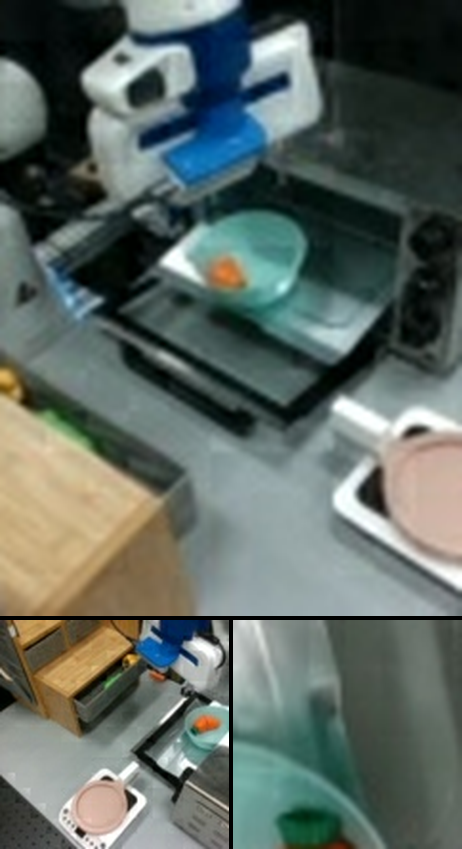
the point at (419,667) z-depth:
27 cm
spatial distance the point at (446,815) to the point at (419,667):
6 cm
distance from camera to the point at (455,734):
27 cm
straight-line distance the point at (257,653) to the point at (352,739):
5 cm
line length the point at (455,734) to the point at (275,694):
7 cm
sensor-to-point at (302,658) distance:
25 cm
